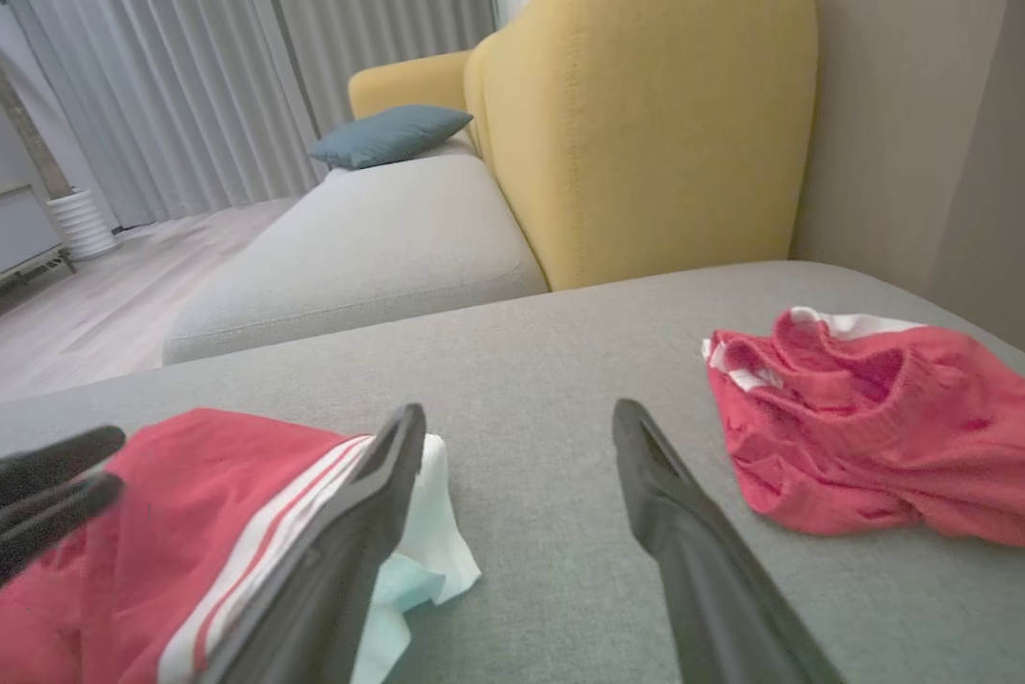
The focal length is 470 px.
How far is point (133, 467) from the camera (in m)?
0.198
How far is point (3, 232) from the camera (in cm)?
217.8
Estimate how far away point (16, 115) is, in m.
2.472
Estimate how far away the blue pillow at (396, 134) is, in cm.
173.2
